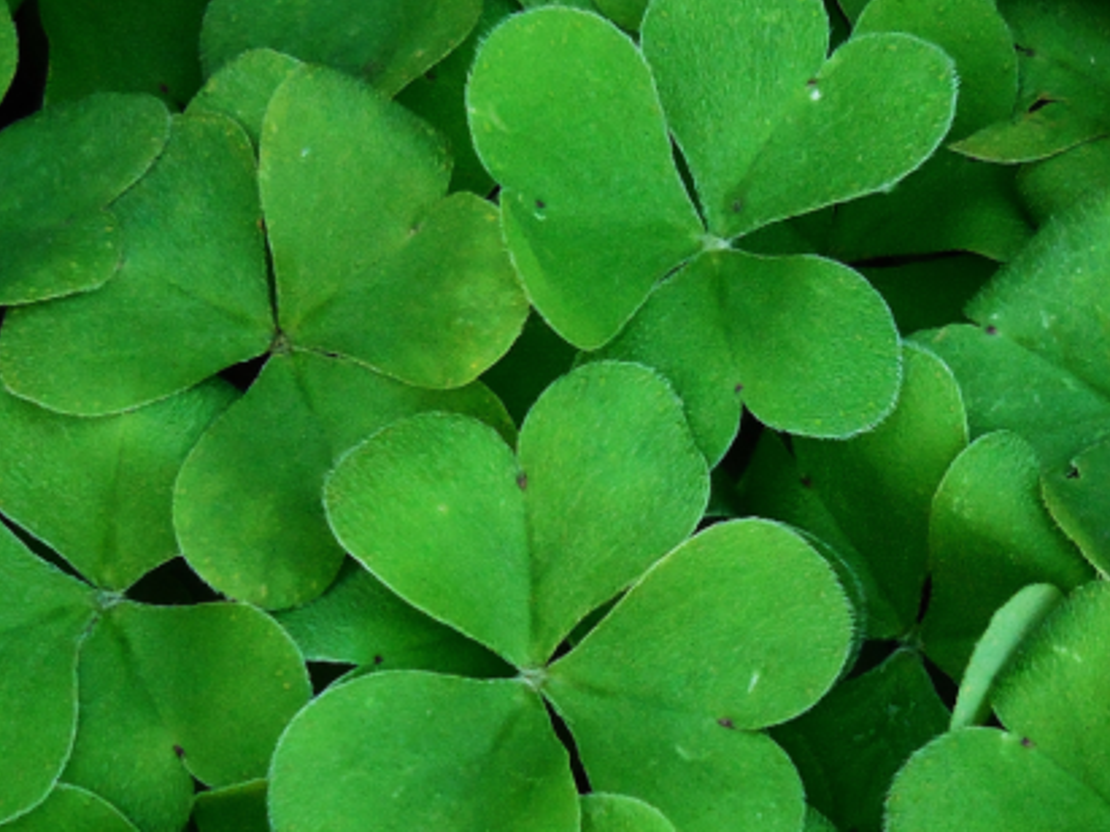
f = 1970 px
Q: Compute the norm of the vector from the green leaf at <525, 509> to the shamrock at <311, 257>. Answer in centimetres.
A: 2.2
